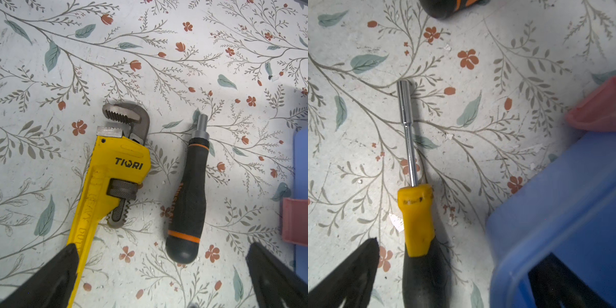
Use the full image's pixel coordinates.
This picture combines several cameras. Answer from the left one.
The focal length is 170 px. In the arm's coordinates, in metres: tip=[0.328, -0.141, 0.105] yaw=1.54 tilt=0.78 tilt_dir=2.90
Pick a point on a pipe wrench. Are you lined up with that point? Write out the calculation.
Pipe wrench: pixel (108, 173)
Going straight down, the gripper lands at: (143, 233)
Error right in the image ≈ -0.039 m
Error up in the image ≈ 0.053 m
Image right, in the arm's axes = (cos(yaw), sin(yaw)) = (cos(1.54), sin(1.54)) = (0.031, 1.000)
Image up, in the arm's axes = (-sin(yaw), cos(yaw)) = (-1.000, 0.031)
Move = error right × image right + error up × image up = -0.039 × (0.031, 1.000) + 0.053 × (-1.000, 0.031) = (-0.054, -0.037) m
Goal = tip + move = (0.328, -0.141) + (-0.054, -0.037) = (0.274, -0.178) m
Distance to move = √((-0.054)² + (-0.037)²) = 0.065 m
Lined up (within 0.02 m)? 0.065 ≥ 0.02, so no
